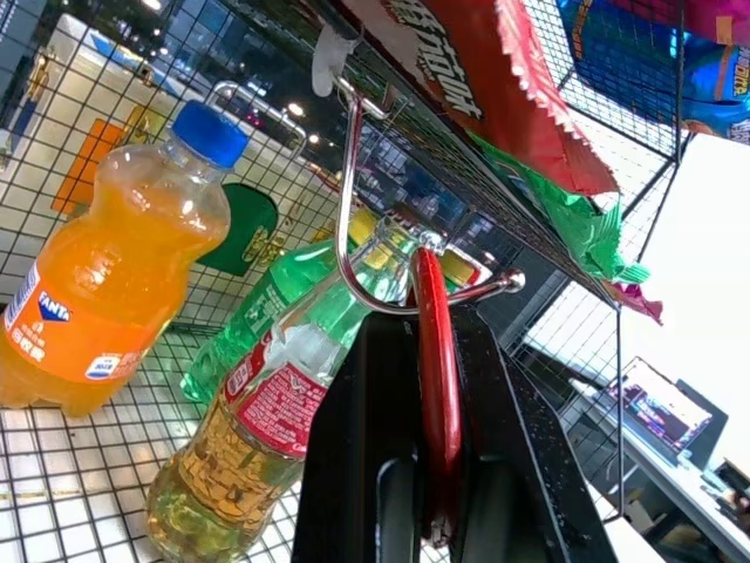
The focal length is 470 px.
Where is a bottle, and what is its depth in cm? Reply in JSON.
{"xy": [102, 290], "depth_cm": 19.1}
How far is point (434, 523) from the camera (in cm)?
6.1
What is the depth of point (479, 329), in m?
0.07
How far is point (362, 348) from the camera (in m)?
0.07
